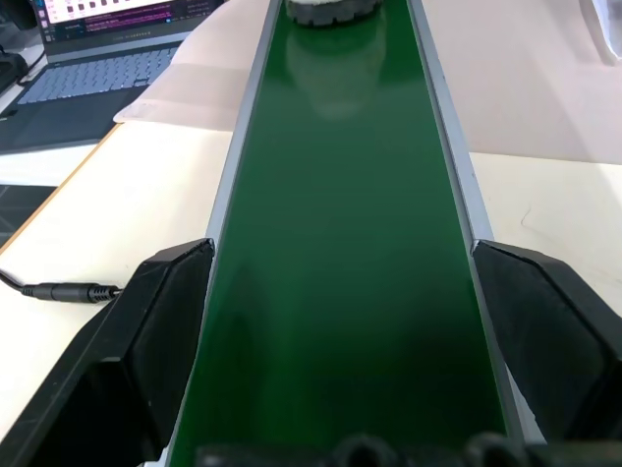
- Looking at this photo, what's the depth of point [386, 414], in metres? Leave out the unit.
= 0.089
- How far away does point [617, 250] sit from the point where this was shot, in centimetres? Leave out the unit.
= 17.7
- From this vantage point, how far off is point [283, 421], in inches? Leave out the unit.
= 3.5
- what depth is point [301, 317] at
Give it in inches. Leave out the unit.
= 4.2
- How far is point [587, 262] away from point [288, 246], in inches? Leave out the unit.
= 5.6
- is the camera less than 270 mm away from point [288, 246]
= Yes.
